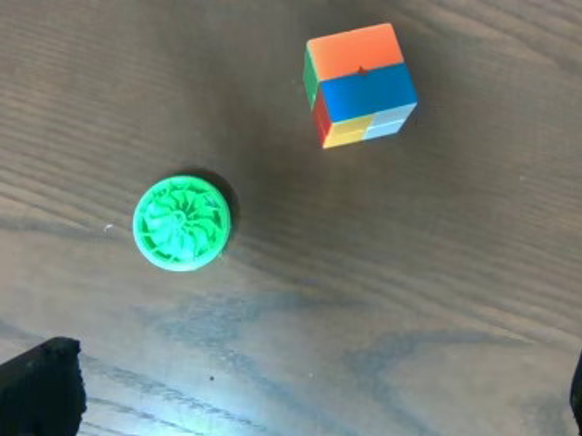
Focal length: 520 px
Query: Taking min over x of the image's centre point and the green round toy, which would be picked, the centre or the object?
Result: The object
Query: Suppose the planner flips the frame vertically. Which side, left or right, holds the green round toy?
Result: Left
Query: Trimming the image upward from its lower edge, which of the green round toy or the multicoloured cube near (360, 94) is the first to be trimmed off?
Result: The green round toy
